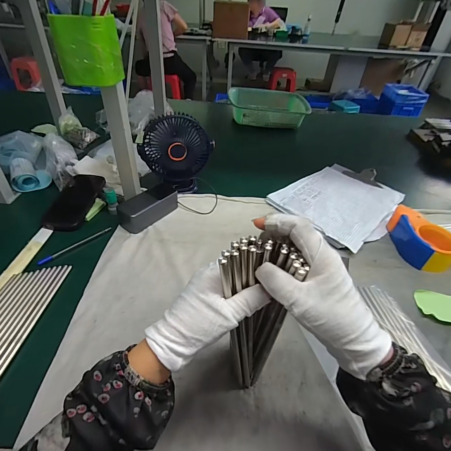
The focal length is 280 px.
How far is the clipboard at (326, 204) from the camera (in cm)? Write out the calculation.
Opposite edges: (266, 201), (404, 194)
True size ≈ 34.2 cm
Size in the image = √((404 − 266)² + (201 − 194)²) = 138 px
Distance = focal length × true size / size in the image = 280 × 34.2 / 138 = 69.4 cm
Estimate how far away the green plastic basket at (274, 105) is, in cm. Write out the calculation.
Opposite edges: (229, 102), (311, 111)
True size ≈ 32.3 cm
Size in the image = √((311 − 229)² + (111 − 102)²) = 82 px
Distance = focal length × true size / size in the image = 280 × 32.3 / 82 = 110.3 cm
